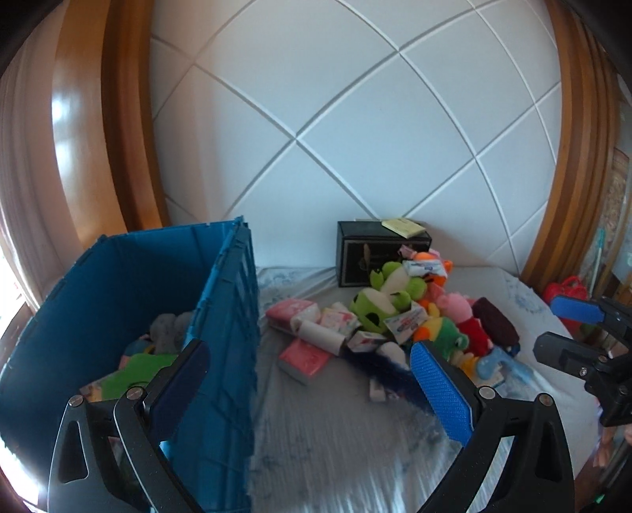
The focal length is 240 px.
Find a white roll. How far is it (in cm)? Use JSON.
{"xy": [321, 337], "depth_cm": 51.2}
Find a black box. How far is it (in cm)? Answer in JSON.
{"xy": [363, 241], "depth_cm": 68.4}
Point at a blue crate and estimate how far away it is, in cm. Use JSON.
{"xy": [130, 278], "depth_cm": 53.2}
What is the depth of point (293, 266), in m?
0.88
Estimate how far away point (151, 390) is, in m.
0.07
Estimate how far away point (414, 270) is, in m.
0.58
